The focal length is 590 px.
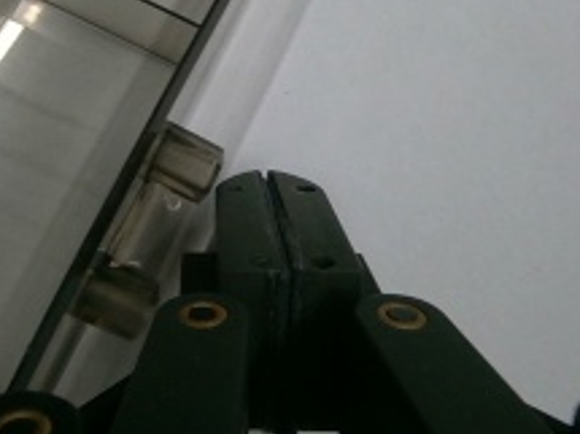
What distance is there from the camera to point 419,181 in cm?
12.8

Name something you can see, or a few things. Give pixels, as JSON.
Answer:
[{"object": "small clear handle", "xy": [149, 227]}]

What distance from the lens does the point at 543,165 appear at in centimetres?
13.5

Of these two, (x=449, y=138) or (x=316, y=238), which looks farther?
(x=449, y=138)

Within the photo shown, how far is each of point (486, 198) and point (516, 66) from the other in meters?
0.03

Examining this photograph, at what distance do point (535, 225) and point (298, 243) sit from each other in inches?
2.80

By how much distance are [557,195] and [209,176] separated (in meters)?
0.08

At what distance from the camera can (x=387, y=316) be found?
0.07m

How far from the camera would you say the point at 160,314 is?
7.0 centimetres

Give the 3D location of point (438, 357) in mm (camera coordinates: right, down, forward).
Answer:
(16, 15, 67)

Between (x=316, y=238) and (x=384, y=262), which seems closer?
(x=316, y=238)

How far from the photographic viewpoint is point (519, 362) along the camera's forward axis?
4.91 inches

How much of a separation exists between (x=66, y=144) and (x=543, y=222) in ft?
0.33

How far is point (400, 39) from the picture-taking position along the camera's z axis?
0.13m

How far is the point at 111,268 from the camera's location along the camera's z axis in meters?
0.09

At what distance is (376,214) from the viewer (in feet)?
0.41

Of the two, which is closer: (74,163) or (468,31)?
(74,163)

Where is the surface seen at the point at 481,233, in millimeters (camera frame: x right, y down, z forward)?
(39, 3, 129)
